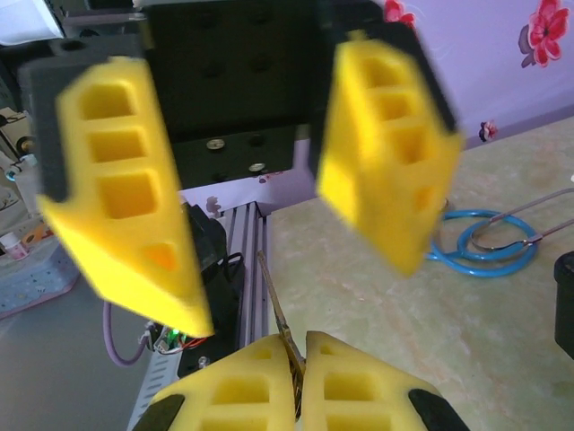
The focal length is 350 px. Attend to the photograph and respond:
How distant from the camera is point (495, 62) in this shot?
650mm

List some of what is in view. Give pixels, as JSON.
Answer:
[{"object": "key", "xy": [280, 314]}]

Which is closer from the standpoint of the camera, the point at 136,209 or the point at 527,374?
the point at 136,209

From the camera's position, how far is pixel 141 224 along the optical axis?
69 mm

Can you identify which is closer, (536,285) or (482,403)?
(482,403)

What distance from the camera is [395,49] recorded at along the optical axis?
10.0 centimetres

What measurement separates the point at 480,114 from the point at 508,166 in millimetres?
193

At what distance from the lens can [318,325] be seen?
0.40 metres

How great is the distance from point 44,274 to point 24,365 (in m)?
0.18

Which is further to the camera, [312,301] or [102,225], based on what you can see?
[312,301]

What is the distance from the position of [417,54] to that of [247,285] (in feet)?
1.45

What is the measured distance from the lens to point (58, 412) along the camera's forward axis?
1.363ft

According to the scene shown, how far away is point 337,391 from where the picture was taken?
0.241 ft

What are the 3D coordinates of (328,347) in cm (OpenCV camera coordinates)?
(0.9, 3.1, 8.2)

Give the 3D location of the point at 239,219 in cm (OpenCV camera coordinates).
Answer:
(-9.9, 0.7, 69.7)

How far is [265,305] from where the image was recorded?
45.7 cm

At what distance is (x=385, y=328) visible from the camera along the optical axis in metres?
0.37

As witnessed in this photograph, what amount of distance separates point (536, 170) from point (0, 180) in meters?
1.36
